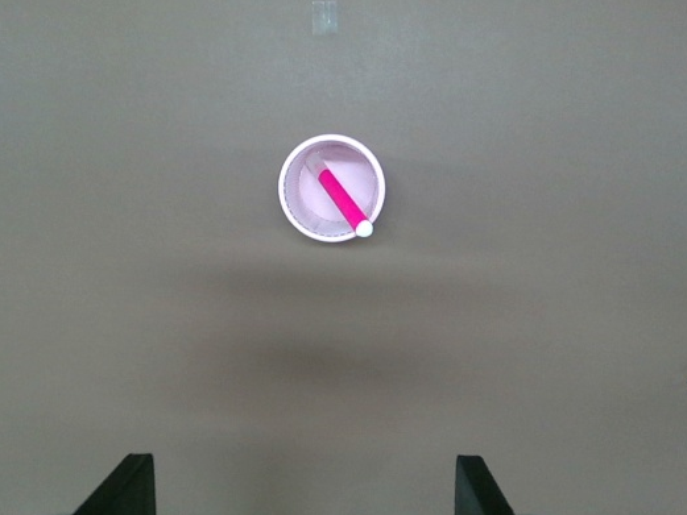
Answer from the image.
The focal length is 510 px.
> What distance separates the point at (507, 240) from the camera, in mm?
536 millimetres
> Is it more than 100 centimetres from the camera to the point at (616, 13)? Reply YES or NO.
NO
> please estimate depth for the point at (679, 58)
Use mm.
495 millimetres
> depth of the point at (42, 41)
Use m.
0.513 metres
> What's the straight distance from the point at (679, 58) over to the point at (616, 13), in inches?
3.0 inches
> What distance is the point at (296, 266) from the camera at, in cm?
55.0 centimetres
